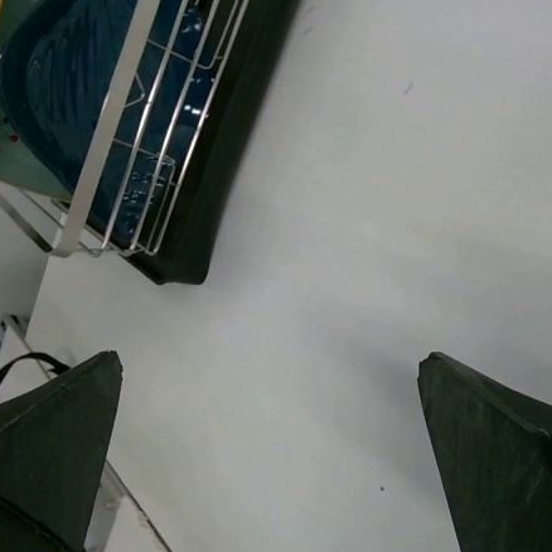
How far away does the dish rack at (246, 14) sit from the point where this was shot, in inches? No need to be exact. Spell it out.
Fifteen inches.
From the wrist camera view, is the dish rack at (246, 14) on the gripper's left side? True or false?
True.
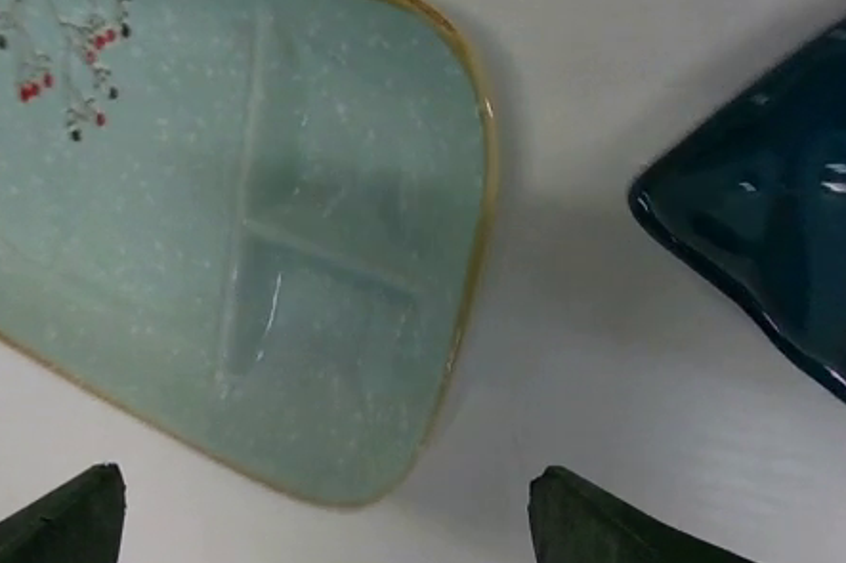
How far away does the dark blue leaf-shaped plate at (799, 201) sit from the point where this was shot, in inches? No need to be exact. Spell it out.
Five inches.
From the wrist camera view, is the dark blue leaf-shaped plate at (799, 201) on the gripper's left side? True or false?
False.
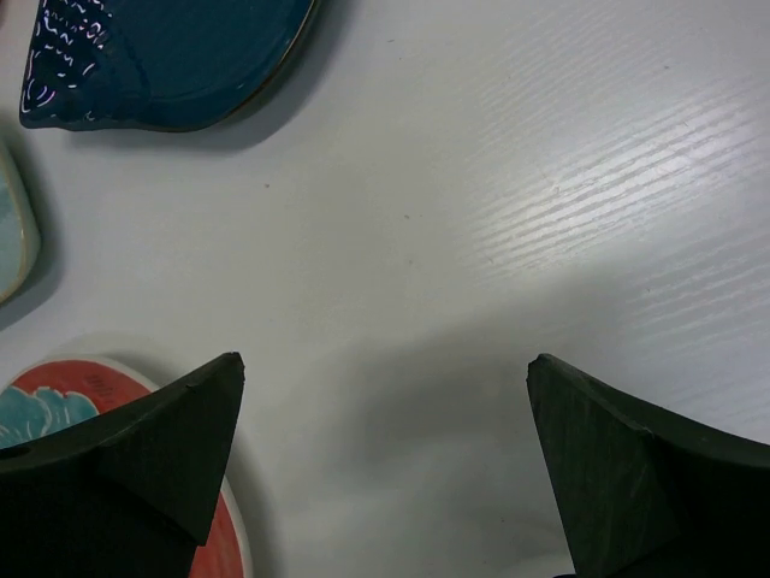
How far away does the pale blue divided plate at (19, 237) sit from the point where this was shot, in inches? No need to be exact. Spell it out.
Eleven inches.
From the wrist camera view, is the pale blue divided plate at (19, 237) on the gripper's left side? True or false?
True.
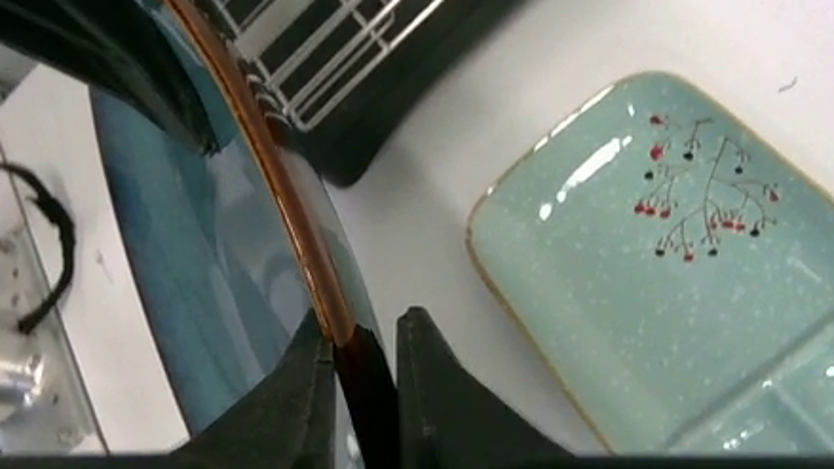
How far away does the pale blue divided plate at (707, 306) sit from the point where this was shot, in inches? No need to be exact. Spell it out.
Thirteen inches.
From the wrist camera view, is the pale blue divided plate at (707, 306) on the gripper's left side? True or false?
False.
